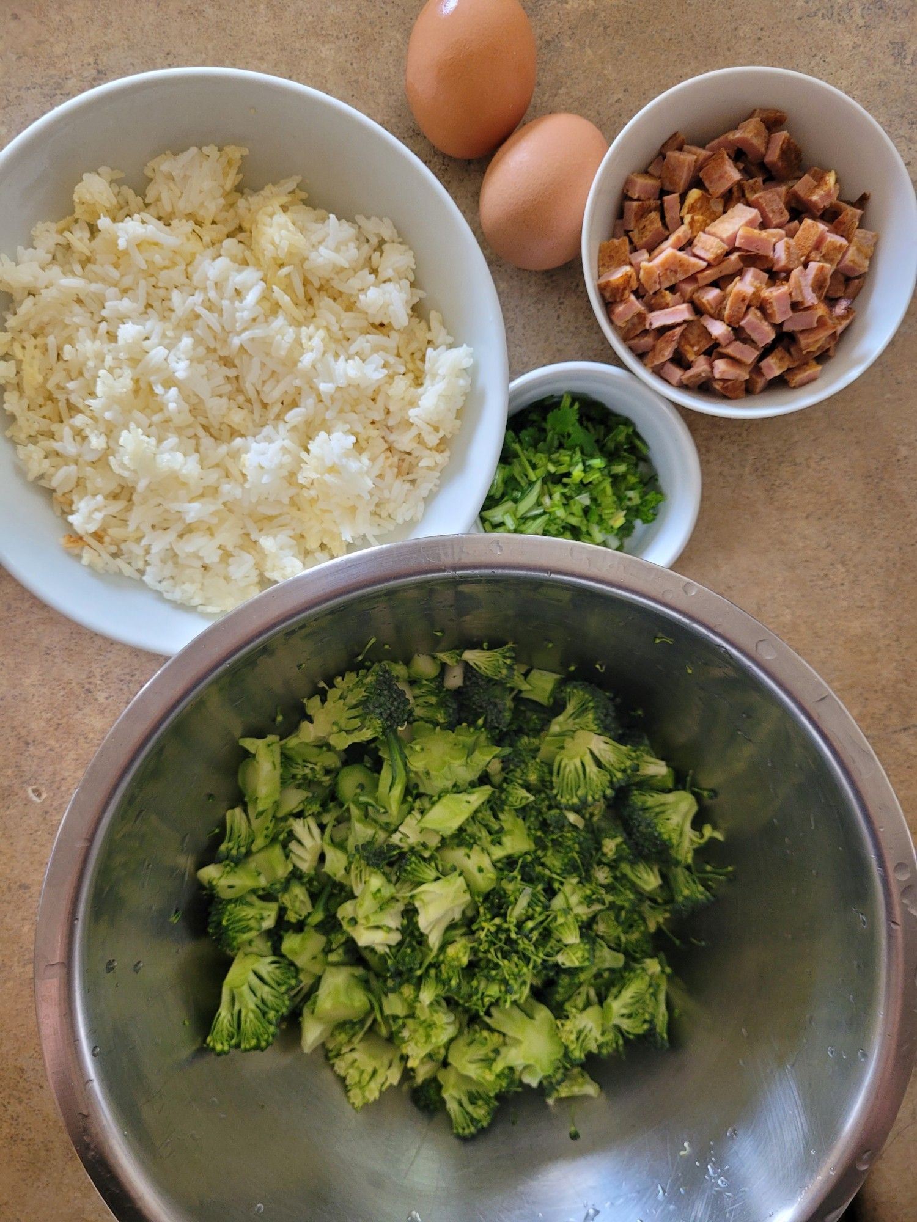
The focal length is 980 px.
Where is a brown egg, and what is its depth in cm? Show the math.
Location: (540, 190)
Endpoints: (513, 261), (570, 115)
Span in the image = sqrt((570 - 513)^2 + (261 - 115)^2) = 157 px
Actual span ≈ 5.5 cm
Depth = focal length * actual span / span in the image = 980 * 5.5 / 157 = 34.3 cm
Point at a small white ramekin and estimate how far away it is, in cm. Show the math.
Location: (651, 431)
Endpoints: (568, 360), (693, 526)
Span in the image = sqrt((693 - 568)^2 + (526 - 360)^2) = 208 px
Actual span ≈ 7.7 cm
Depth = focal length * actual span / span in the image = 980 * 7.7 / 208 = 36.3 cm
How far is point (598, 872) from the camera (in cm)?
35.5
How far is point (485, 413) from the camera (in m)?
0.346
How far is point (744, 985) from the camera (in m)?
0.344
